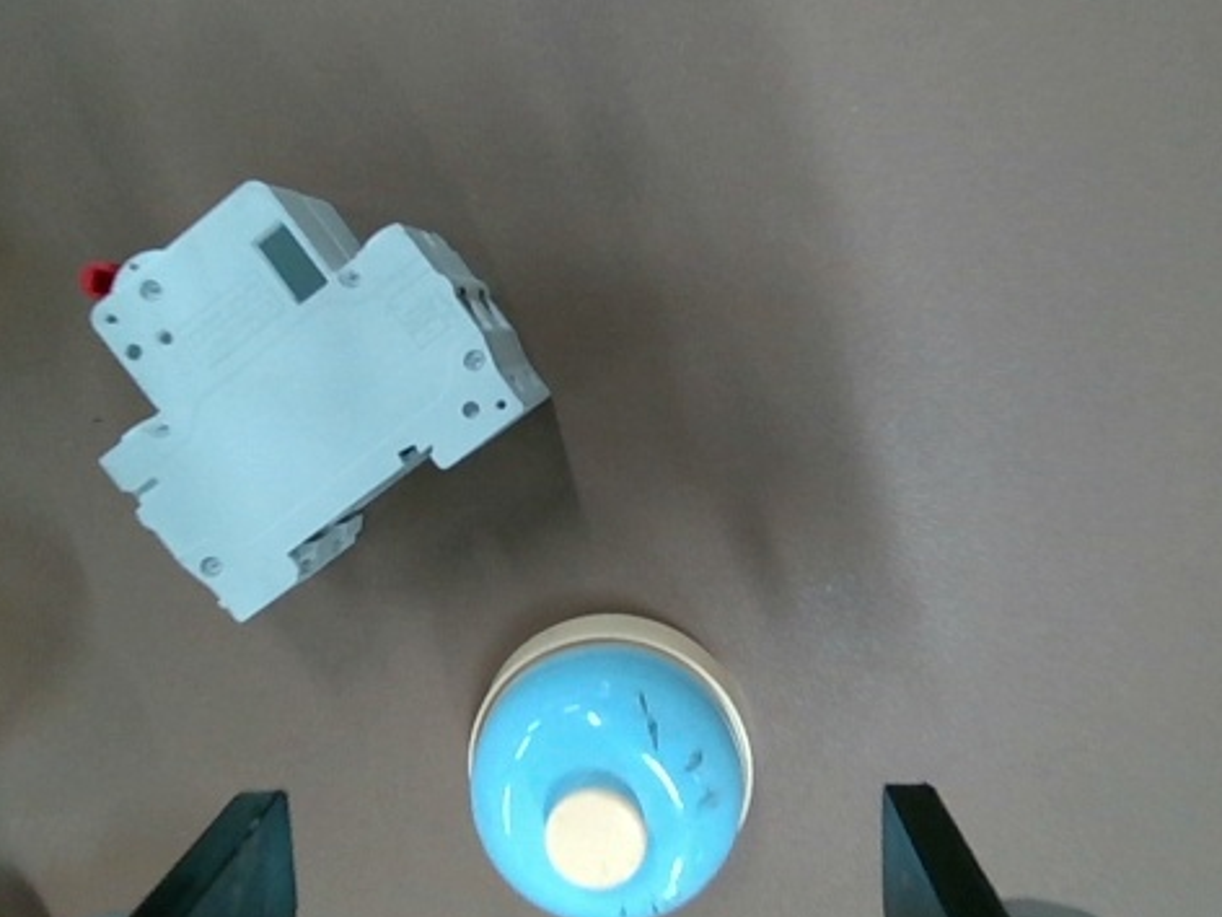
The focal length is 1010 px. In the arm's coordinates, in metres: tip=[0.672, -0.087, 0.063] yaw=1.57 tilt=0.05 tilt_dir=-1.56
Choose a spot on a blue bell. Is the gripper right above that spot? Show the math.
Blue bell: at (604, 801)
Spot straight below the gripper: (605, 720)
Error right in the image ≈ 0.000 m
Error up in the image ≈ -0.014 m
Image right, in the arm's axes = (cos(yaw), sin(yaw)) = (cos(1.57), sin(1.57)) = (0.001, 1.000)
Image up, in the arm's axes = (-sin(yaw), cos(yaw)) = (-1.000, 0.001)
Move = error right × image right + error up × image up = 0.000 × (0.001, 1.000) + (-0.014) × (-1.000, 0.001) = (0.014, 0.000) m
Goal = tip + move = (0.672, -0.087) + (0.014, 0.000) = (0.686, -0.087) m
Distance to move = √(0.014² + 0.000²) = 0.014 m
Lined up (within 0.02 m)? 0.014 < 0.02, so yes
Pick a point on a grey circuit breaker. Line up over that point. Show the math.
Grey circuit breaker: at (309, 384)
Spot straight below the gripper: (605, 720)
Error right in the image ≈ -0.056 m
Error up in the image ≈ 0.067 m
Image right, in the arm's axes = (cos(yaw), sin(yaw)) = (cos(1.57), sin(1.57)) = (0.001, 1.000)
Image up, in the arm's axes = (-sin(yaw), cos(yaw)) = (-1.000, 0.001)
Move = error right × image right + error up × image up = -0.056 × (0.001, 1.000) + 0.067 × (-1.000, 0.001) = (-0.067, -0.056) m
Goal = tip + move = (0.672, -0.087) + (-0.067, -0.056) = (0.605, -0.143) m
Distance to move = √((-0.067)² + (-0.056)²) = 0.087 m
Lined up already (within 0.02 m)? 0.087 ≥ 0.02, so no
